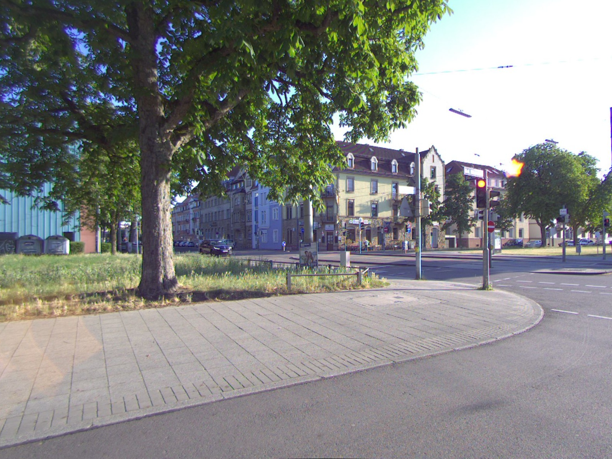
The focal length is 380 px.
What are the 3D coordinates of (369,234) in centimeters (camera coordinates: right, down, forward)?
(1006, 79, 5852)

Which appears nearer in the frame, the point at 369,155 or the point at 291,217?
the point at 369,155

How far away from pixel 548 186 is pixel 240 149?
57655mm

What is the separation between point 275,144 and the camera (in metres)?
11.5

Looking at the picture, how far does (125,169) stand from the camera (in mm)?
12656

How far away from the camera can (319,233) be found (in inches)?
2216

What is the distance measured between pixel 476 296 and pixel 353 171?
49770 millimetres

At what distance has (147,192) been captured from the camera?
780 centimetres

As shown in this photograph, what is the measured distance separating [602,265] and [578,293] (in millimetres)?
9378

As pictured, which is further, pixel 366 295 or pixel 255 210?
pixel 255 210

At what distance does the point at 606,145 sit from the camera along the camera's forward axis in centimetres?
2924

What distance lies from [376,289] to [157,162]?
554cm

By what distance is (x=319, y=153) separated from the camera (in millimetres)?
11873

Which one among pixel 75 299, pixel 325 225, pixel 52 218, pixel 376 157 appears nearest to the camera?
pixel 75 299

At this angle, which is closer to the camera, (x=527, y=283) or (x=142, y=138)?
(x=142, y=138)

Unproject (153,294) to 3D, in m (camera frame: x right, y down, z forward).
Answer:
(-3.02, 1.24, 7.67)

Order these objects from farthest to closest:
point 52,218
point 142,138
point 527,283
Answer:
point 52,218, point 527,283, point 142,138

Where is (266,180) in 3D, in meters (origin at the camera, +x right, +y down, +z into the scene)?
(-1.28, -1.53, 12.43)

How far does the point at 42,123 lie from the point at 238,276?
7.48 metres

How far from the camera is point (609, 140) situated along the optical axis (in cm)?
2919

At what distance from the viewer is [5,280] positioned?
979 centimetres

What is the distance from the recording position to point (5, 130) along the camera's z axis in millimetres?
9725

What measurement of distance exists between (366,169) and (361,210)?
20.3ft
